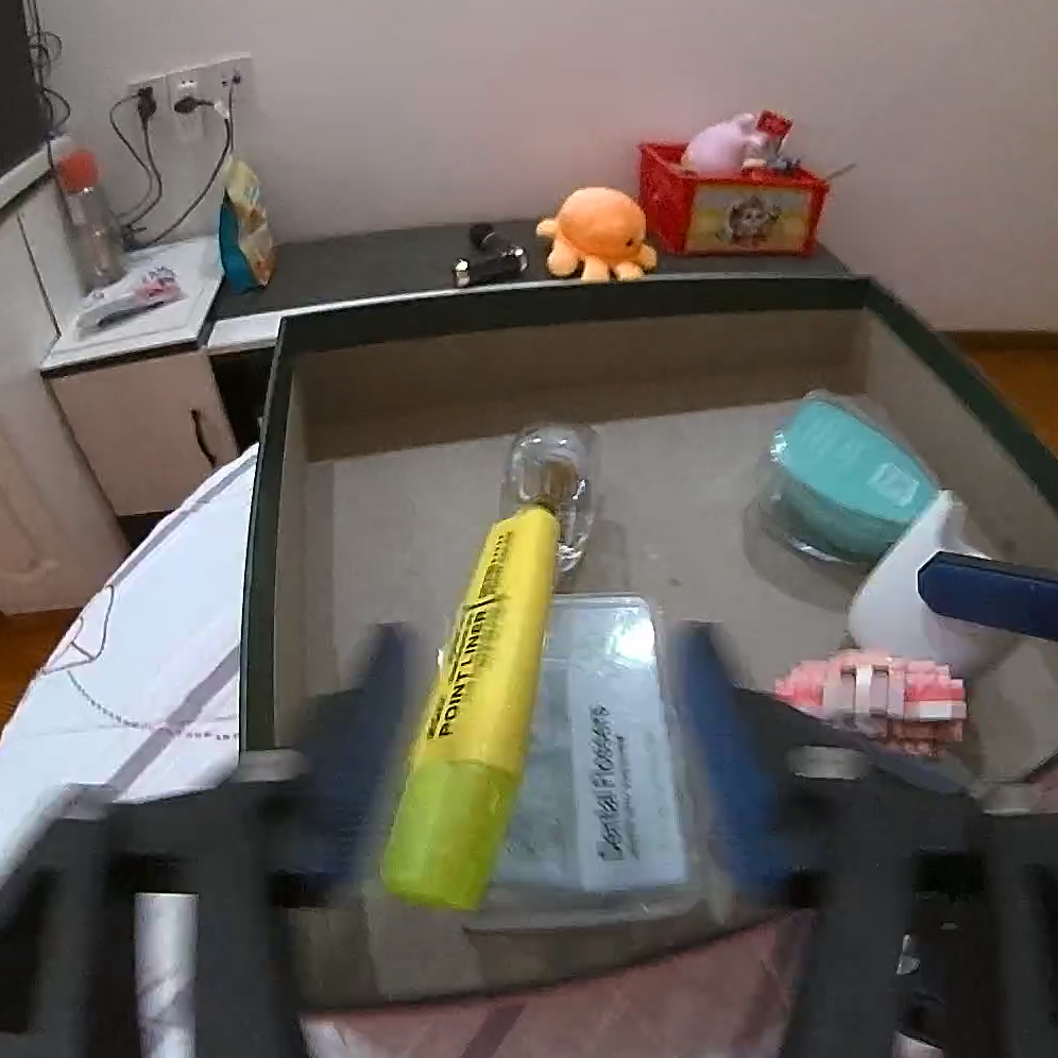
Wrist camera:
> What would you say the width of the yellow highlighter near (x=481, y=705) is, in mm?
24 millimeters
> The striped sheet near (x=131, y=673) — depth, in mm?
186 millimeters
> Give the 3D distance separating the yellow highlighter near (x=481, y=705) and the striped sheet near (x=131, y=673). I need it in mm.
137 millimeters
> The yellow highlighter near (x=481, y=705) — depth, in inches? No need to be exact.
5 inches
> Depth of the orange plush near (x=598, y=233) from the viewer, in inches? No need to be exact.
39 inches
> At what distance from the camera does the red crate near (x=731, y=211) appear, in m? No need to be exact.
1.10 meters
